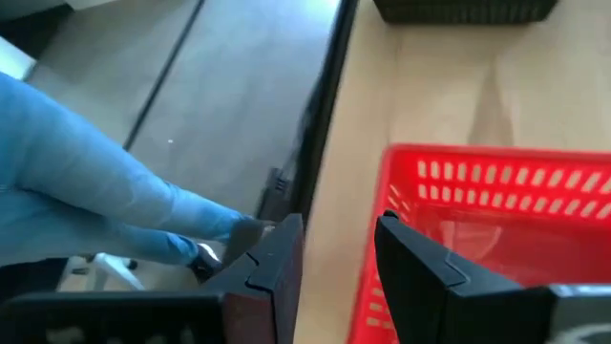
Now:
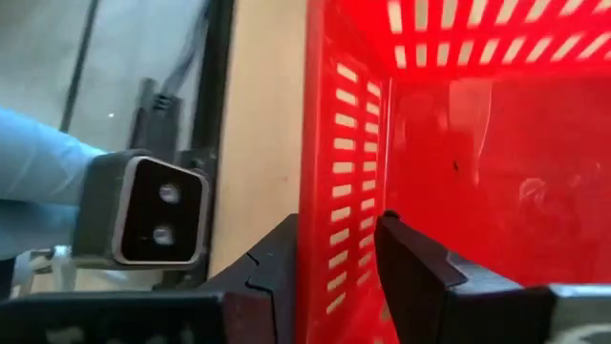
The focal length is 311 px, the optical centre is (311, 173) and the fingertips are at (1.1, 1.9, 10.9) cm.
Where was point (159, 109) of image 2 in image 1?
[278, 189]
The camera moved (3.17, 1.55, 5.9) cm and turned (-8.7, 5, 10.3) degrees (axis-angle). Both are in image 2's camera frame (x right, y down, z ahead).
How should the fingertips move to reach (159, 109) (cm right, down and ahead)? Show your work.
Match in image 1: (278, 189)
Lens distortion: small
Without the rotation = (278, 189) rotated by (8.7, -5, -10.3) degrees = (249, 150)
Disparity in x = 249 - 159 = 90 px
Pixels from centre = 249 - 311 = -62 px
Depth = (focal length * move right - pixels from centre * move ahead) / disparity = (311 * 3.17 - (-62) * 5.9) / 90 = (985.87 - (-365.8)) / 90 = 1351.67 / 90 = 15.0 cm
Right of the camera = (x - centre x) * depth / focal length = (159 - 311) * 15.0 / 311 = -7.3 cm
Down from the camera = (y - centre y) * depth / focal length = (109 - 173) * 15.0 / 311 = -3.1 cm
Offset = (right, down, depth) - fingertips = (-7.3, -3.1, 15.0) - (1.1, 1.9, 10.9) = (-8.4, -5.0, 4.1) cm
Would the fingertips close on that exact spot? no
